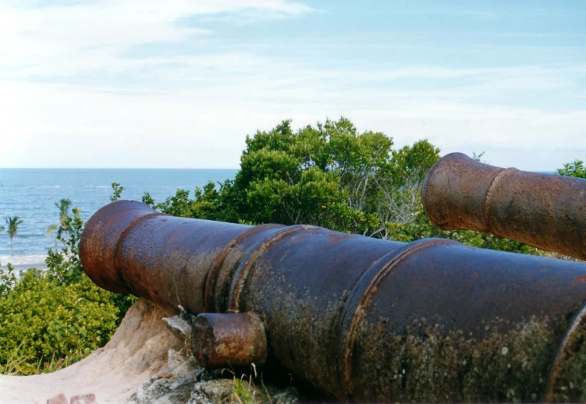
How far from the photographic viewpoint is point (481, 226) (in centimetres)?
537

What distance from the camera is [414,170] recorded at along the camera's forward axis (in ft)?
44.6

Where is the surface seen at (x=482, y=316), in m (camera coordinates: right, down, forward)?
(0.65, 0.39, 2.29)

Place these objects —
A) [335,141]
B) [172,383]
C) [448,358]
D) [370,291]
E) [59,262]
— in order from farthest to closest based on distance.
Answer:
[335,141], [59,262], [172,383], [370,291], [448,358]

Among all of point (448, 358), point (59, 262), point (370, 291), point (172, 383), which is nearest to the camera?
point (448, 358)

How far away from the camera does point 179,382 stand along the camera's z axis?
380 cm

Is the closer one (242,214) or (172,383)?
(172,383)

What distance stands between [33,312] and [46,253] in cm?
5068

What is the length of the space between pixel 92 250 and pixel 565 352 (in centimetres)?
412

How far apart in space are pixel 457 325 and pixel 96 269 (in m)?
3.68

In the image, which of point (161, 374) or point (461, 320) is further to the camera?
point (161, 374)

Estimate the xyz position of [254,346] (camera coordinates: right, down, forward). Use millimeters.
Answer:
(-188, 708, 3262)

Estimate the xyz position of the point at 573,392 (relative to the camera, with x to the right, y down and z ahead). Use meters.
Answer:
(0.81, 0.55, 1.93)

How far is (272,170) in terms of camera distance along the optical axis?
39.2ft

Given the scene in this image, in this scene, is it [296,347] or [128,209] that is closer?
[296,347]

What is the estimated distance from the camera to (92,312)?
827cm

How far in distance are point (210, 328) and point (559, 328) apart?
66.7 inches

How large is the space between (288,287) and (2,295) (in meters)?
7.29

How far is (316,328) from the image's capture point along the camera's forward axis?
9.70 ft

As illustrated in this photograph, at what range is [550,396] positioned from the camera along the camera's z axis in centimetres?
197

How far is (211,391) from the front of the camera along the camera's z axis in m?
3.34

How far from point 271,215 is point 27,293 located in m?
4.69

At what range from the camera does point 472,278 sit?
250 cm
